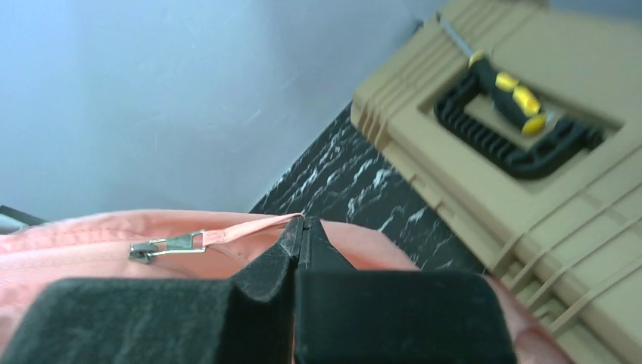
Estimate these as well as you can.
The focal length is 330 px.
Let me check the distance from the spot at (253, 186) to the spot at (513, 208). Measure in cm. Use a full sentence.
The spot at (253, 186) and the spot at (513, 208) are 73.8 centimeters apart.
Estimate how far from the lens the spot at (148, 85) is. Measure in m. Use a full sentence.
The spot at (148, 85) appears at a camera distance of 0.680 meters.
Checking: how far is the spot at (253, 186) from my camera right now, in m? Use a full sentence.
Along the camera's viewing axis, the spot at (253, 186) is 0.908 meters out.
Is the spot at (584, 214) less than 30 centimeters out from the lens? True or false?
True
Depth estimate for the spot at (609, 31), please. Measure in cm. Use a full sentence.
The spot at (609, 31) lies at roughly 27.6 centimeters from the camera.
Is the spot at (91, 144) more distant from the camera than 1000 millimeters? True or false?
False
